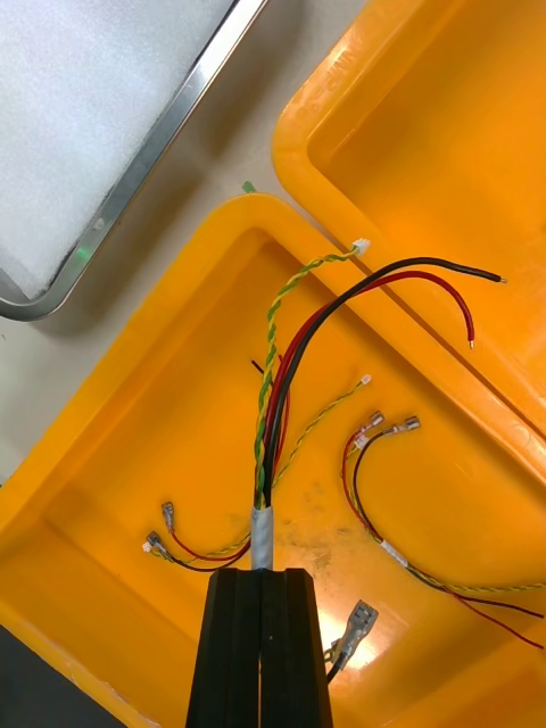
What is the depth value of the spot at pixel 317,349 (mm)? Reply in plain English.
From the viewpoint of this photo, the spot at pixel 317,349 is 271 millimetres away.

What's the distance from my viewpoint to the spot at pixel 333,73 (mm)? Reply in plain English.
In this image, the depth of the spot at pixel 333,73 is roughly 175 millimetres.

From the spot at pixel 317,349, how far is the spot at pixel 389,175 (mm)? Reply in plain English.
distance from the spot at pixel 317,349 to the spot at pixel 389,175 is roughly 104 millimetres

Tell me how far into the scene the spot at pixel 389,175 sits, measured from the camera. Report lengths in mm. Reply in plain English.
Seen from the camera, the spot at pixel 389,175 lies at a depth of 242 millimetres.

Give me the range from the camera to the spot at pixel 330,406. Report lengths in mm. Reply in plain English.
Seen from the camera, the spot at pixel 330,406 lies at a depth of 278 millimetres.

